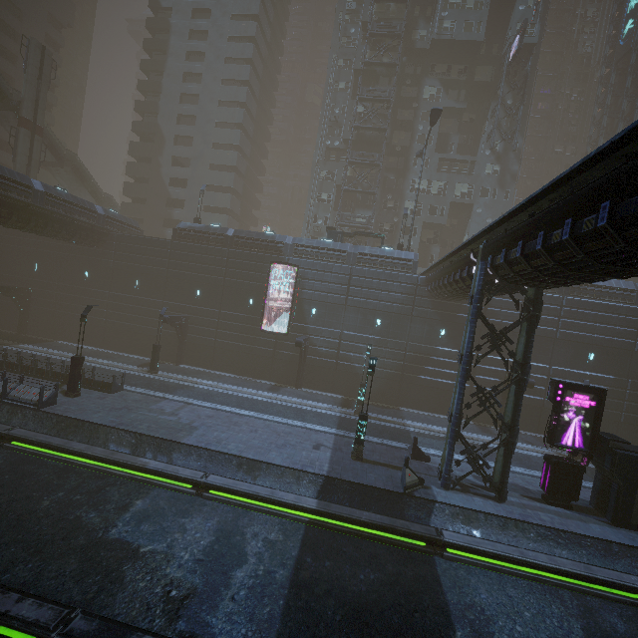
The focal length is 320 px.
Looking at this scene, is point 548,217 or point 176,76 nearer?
point 548,217

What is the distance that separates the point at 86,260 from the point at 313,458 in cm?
3154

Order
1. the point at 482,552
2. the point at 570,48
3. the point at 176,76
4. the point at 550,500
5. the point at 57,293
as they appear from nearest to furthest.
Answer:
the point at 482,552
the point at 550,500
the point at 57,293
the point at 176,76
the point at 570,48

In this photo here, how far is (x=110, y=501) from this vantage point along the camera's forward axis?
1254 cm

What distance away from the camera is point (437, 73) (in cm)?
4162

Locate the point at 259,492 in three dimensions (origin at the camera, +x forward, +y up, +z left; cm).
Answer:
(1344, -733, 250)

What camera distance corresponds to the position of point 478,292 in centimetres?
1501

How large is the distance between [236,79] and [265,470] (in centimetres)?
5149

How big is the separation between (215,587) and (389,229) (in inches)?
1600

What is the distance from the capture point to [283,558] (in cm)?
1112

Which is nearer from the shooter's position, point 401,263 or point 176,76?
point 401,263

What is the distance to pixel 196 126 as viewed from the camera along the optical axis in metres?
45.9

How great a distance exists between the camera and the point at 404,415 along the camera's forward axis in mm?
26594

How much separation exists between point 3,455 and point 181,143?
46.0 m

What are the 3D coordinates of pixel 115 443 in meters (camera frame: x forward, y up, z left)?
(16.03, -6.24, 10.24)

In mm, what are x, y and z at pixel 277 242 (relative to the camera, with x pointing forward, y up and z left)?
(30547, 7303, 3962)

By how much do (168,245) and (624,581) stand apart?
36.8 metres

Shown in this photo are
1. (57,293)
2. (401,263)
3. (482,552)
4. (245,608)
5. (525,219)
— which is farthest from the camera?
(57,293)

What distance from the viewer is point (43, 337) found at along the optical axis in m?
33.7

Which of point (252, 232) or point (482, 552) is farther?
point (252, 232)

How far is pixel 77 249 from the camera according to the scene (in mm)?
32875

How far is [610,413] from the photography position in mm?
26516

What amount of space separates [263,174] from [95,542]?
56172mm
